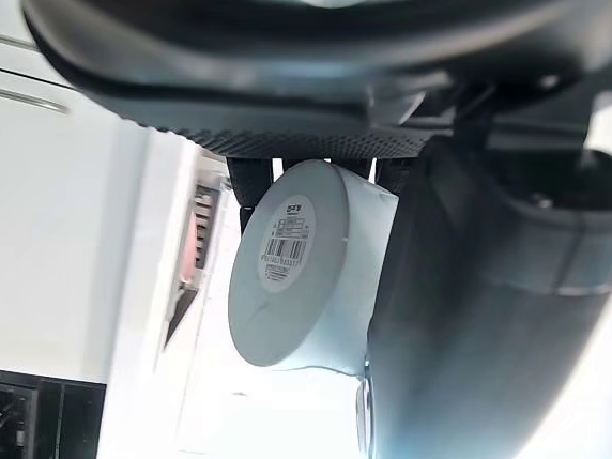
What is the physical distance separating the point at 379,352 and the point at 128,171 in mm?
446

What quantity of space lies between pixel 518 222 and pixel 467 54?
2.5 cm

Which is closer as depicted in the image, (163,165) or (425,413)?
(425,413)

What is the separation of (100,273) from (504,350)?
511 millimetres

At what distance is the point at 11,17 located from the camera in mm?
385

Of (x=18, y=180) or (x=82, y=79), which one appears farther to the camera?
(x=18, y=180)

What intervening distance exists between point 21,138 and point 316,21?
512 mm

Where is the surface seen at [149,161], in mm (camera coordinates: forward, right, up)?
(401, -189, 82)

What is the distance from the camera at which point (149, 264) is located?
0.429m

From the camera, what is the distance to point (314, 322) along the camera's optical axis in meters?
0.083

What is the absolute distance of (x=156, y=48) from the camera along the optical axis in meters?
0.050

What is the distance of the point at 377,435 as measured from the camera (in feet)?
0.229

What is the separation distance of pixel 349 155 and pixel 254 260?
0.051 meters

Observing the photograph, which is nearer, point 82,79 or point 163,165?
point 82,79

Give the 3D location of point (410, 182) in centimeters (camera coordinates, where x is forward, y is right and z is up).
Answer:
(6.1, 2.0, 0.9)

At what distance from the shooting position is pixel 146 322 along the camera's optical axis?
0.447 metres

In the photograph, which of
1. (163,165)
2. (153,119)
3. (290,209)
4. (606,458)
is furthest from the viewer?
(606,458)

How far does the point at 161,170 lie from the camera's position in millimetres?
407

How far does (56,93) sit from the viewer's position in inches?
15.95

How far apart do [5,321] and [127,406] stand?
0.666 feet

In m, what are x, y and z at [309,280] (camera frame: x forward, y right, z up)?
(0.091, 0.001, -0.015)

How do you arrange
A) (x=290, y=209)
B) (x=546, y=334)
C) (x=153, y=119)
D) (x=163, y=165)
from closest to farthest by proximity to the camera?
(x=546, y=334) < (x=153, y=119) < (x=290, y=209) < (x=163, y=165)

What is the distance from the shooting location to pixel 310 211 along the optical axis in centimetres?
10.2
